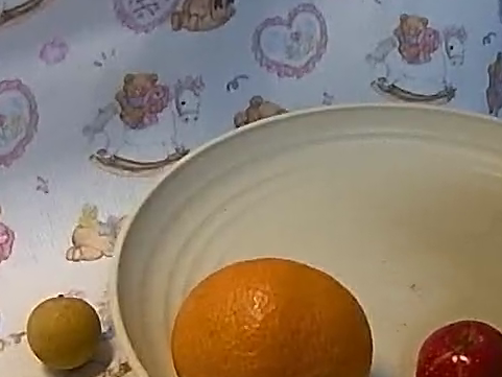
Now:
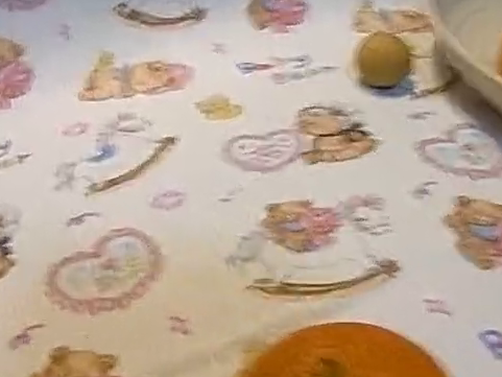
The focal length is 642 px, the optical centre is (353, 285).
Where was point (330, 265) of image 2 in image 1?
out of view
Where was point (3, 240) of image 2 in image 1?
out of view
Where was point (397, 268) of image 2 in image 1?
out of view
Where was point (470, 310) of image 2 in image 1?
out of view
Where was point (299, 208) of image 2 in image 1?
out of view
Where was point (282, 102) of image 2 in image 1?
out of view
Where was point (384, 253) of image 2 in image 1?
out of view
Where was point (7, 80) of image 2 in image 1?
out of view
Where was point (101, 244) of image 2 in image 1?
out of view
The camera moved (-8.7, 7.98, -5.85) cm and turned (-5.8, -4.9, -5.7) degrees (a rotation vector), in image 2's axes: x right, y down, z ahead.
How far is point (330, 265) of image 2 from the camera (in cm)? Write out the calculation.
In image 1: out of view, so can't triangulate
Depth by eye: about 18.7 cm
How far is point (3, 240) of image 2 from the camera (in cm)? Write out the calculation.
In image 1: out of view, so can't triangulate
Depth by eye: about 18.6 cm
